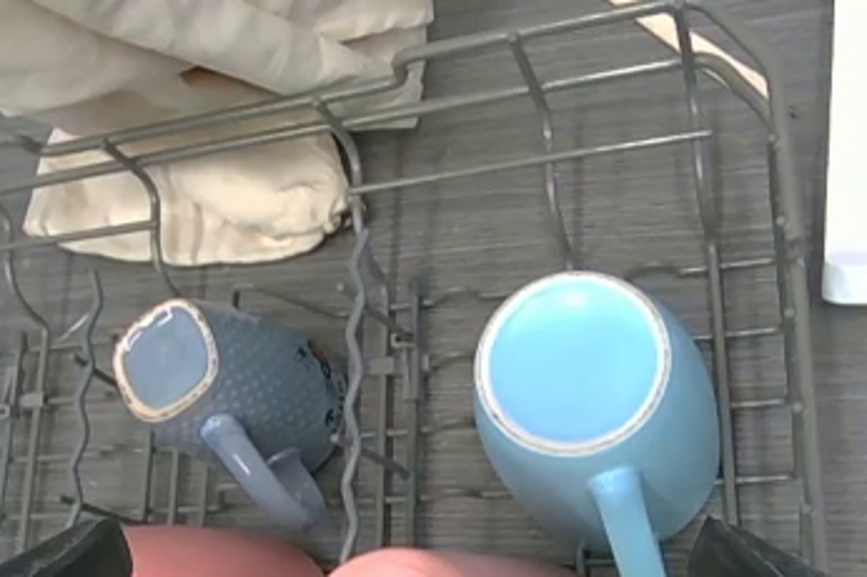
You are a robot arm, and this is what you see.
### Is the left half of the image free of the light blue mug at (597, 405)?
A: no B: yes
B

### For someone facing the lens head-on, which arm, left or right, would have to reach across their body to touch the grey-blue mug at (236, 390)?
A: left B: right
A

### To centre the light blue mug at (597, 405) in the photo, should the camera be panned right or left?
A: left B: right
B

